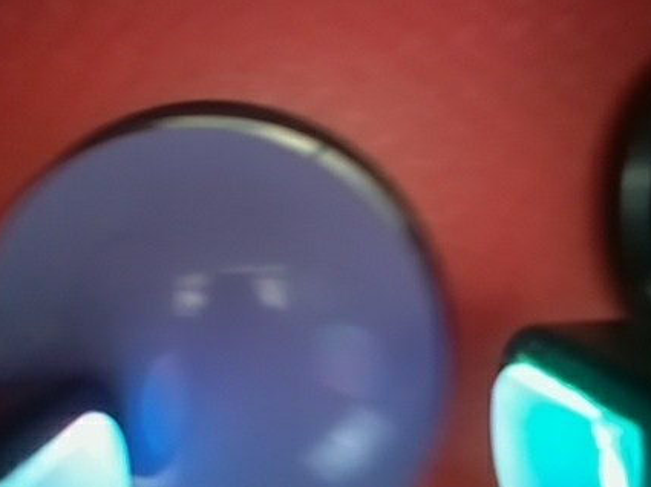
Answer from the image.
**Question:** The surface at (296,299) or the surface at (475,371): which one is nearer the camera? Tell me briefly.
**Answer:** The surface at (296,299).

**Question:** Compute the depth of the surface at (322,303) in camera coordinates. Tell me briefly.
**Answer:** Looks like 7.4 cm.

**Question:** The surface at (402,291) is how far from the camera? Tell me briefly.
**Answer:** 7.6 cm from the camera.

